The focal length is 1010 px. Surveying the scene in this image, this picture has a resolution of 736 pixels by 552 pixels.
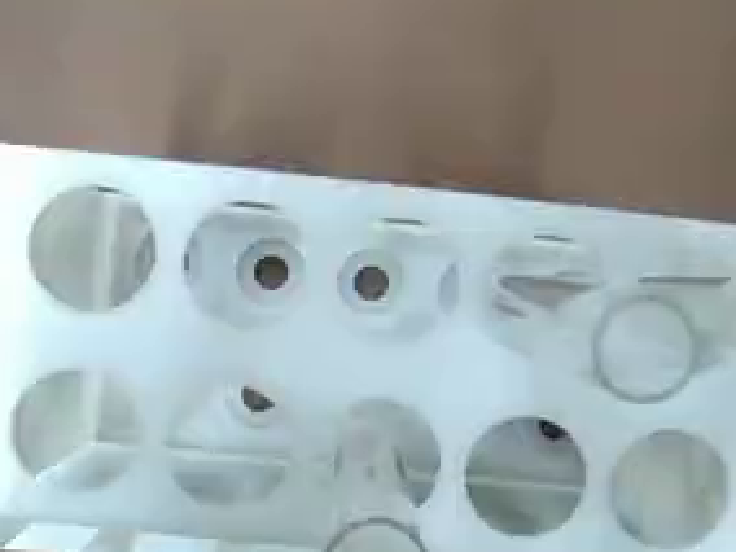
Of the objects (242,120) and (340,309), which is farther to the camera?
(242,120)

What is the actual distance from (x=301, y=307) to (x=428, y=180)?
0.102m

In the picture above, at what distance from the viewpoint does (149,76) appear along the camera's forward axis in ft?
0.912

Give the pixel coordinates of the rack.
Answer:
(384,387)

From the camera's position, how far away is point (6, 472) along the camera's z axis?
0.603 ft

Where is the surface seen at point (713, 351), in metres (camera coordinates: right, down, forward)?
(0.066, 0.014, 0.189)

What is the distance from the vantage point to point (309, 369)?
187 millimetres

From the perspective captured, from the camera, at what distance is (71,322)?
0.185 metres

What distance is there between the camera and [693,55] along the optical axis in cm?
28.3

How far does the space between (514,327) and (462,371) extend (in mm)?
13

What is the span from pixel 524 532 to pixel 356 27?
0.495ft

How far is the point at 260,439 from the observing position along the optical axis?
19.0 centimetres

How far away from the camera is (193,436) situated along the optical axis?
18.9cm

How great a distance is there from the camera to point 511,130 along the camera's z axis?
0.281m

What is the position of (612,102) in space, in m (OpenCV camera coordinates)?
(0.068, -0.048, 0.282)

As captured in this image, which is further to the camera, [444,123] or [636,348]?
[444,123]

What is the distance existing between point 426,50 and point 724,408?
13.6 cm

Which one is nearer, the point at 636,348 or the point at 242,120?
the point at 636,348
